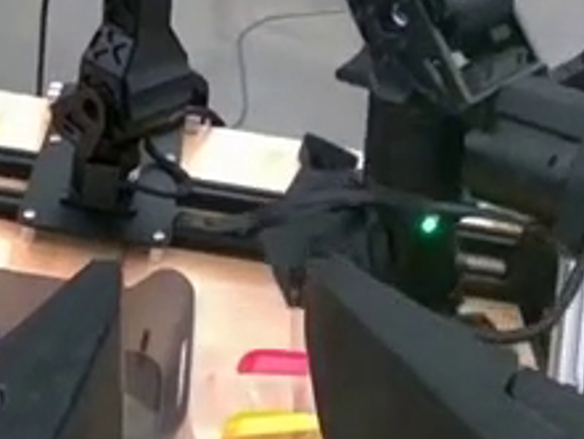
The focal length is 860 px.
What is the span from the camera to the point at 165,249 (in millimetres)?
704

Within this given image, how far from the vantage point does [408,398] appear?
79mm

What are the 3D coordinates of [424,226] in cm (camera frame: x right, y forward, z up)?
(6.9, 48.6, -0.3)

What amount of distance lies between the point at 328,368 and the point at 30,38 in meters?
2.603

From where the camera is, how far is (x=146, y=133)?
669mm

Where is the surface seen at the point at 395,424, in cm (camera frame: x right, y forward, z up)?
(0.9, 8.3, -1.9)

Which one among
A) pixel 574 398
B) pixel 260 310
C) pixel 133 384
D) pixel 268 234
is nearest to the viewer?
pixel 574 398

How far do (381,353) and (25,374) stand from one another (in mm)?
33

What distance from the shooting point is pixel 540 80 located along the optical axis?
0.445m

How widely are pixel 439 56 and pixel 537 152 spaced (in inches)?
2.53

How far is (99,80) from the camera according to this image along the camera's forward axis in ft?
2.068

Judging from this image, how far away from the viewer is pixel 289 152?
0.861m

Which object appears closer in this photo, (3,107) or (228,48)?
(3,107)

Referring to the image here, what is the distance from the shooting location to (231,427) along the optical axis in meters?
0.585

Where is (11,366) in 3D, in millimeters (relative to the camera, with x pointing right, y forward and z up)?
(-25, 73, -13)

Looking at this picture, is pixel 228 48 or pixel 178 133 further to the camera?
pixel 228 48

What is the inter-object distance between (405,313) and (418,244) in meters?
0.404

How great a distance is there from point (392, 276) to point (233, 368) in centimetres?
18.2

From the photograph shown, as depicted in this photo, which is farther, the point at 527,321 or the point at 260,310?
the point at 527,321

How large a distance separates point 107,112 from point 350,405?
1.872 ft

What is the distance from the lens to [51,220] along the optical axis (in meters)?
0.671

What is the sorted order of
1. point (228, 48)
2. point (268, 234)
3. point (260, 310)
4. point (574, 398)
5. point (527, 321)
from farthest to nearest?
1. point (228, 48)
2. point (527, 321)
3. point (260, 310)
4. point (268, 234)
5. point (574, 398)

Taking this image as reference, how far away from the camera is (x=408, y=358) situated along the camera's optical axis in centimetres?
8.0
